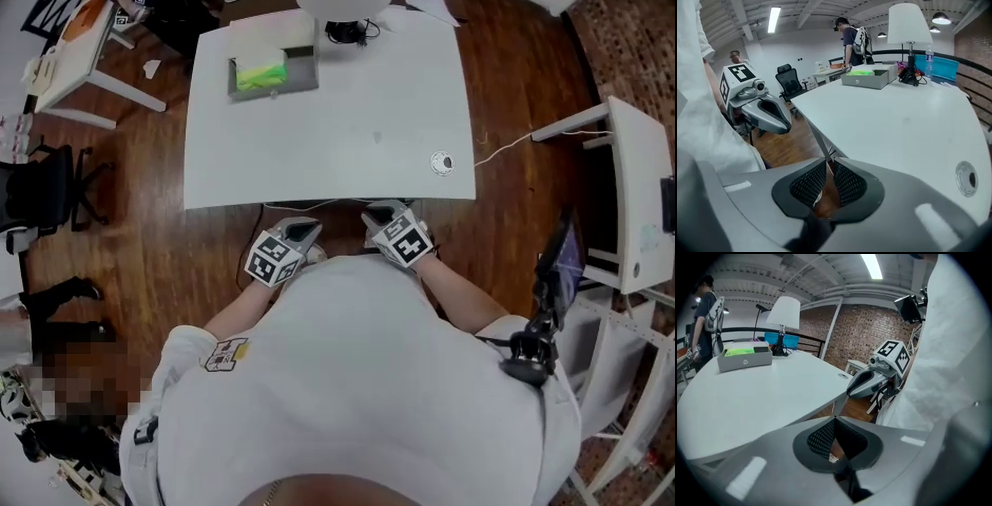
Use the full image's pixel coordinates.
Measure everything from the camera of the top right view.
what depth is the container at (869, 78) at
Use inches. 13.5 in
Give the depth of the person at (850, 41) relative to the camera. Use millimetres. 801 mm
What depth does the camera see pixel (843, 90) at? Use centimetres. 41.5 cm
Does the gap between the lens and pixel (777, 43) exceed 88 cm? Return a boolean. true
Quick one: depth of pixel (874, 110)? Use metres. 0.247 m
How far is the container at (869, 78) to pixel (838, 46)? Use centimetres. 462.1 cm
